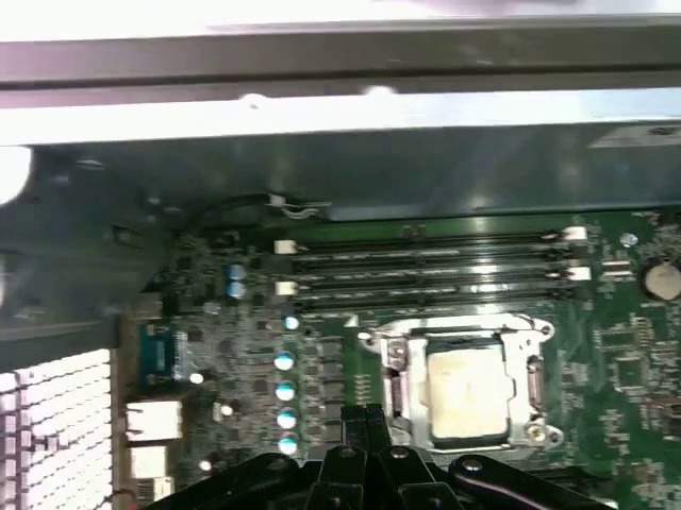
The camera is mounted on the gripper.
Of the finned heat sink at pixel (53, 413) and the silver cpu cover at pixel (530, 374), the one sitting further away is the silver cpu cover.
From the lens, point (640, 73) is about 80 mm away.
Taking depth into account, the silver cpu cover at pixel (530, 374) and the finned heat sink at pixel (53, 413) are 210 mm apart.
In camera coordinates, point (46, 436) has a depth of 138 mm.
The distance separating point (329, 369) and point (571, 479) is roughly 138 mm.
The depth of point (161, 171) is 132 mm.
